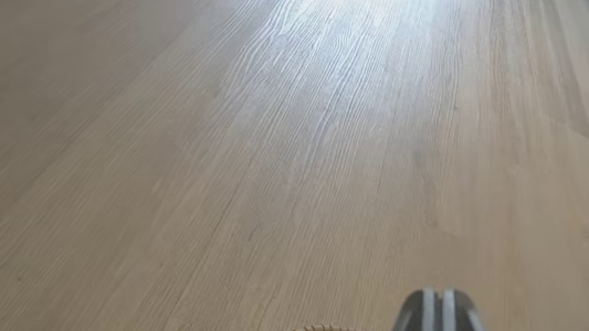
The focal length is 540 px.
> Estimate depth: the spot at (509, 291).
approximately 0.780 metres
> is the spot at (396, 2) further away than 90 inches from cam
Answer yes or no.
no
